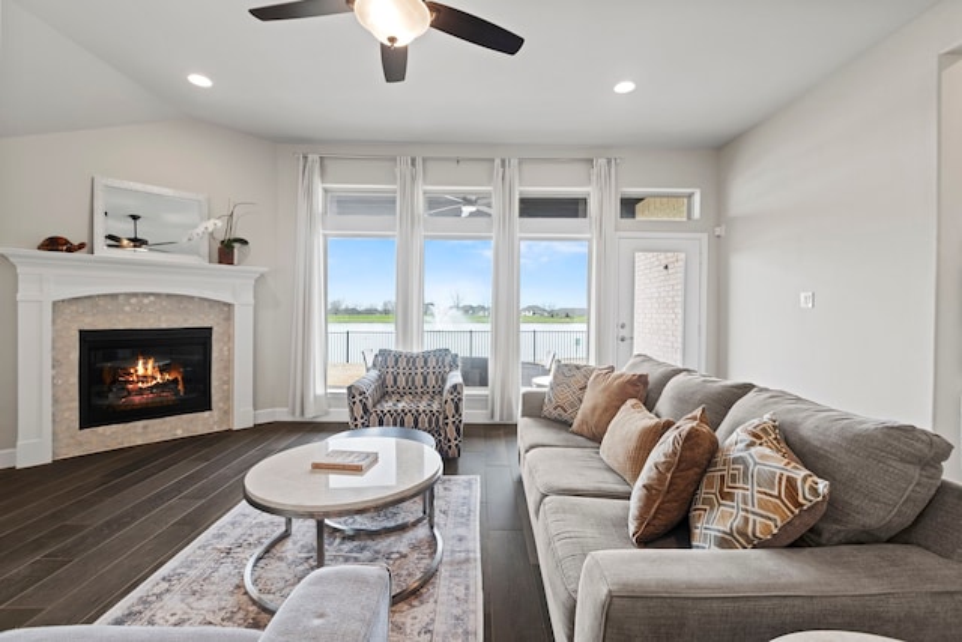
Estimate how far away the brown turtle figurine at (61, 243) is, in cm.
335.4
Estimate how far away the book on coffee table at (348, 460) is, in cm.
205.5
